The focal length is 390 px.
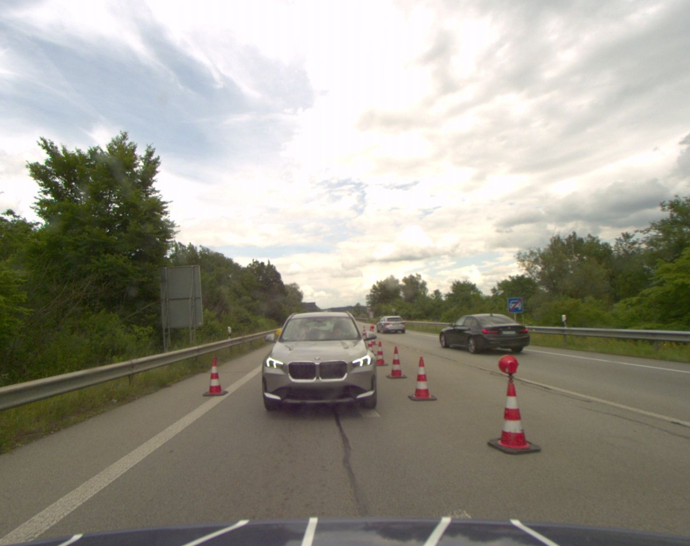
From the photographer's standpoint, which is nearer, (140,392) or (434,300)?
(140,392)

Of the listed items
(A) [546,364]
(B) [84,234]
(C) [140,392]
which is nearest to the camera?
(C) [140,392]

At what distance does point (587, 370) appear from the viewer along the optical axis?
35.1 ft

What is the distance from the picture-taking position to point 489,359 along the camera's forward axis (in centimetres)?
1378

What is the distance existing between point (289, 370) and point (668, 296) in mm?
17853

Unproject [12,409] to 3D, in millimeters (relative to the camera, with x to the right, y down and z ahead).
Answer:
(-4495, 1820, 4761)

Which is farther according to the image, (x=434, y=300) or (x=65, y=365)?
(x=434, y=300)

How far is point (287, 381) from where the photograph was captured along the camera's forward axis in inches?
219

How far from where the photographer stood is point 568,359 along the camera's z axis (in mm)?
13031

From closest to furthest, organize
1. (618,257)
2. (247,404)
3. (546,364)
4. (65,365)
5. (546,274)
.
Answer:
1. (247,404)
2. (65,365)
3. (546,364)
4. (546,274)
5. (618,257)

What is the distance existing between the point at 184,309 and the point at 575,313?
2096cm

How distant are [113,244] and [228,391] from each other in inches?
337

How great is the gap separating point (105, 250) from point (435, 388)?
12282 millimetres

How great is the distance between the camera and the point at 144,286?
1504 cm

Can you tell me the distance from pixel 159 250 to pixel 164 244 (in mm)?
390

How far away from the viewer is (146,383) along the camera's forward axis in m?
8.82

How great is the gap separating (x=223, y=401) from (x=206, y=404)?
35 centimetres

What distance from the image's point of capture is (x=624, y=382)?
29.1 feet

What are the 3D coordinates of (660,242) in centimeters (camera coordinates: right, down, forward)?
(4142, -356, 5653)

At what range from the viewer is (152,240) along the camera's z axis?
14.4 metres

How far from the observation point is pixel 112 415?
21.5ft

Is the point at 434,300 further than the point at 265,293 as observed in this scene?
Yes

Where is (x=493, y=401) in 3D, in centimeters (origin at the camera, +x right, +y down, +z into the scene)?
(274, 243, 732)
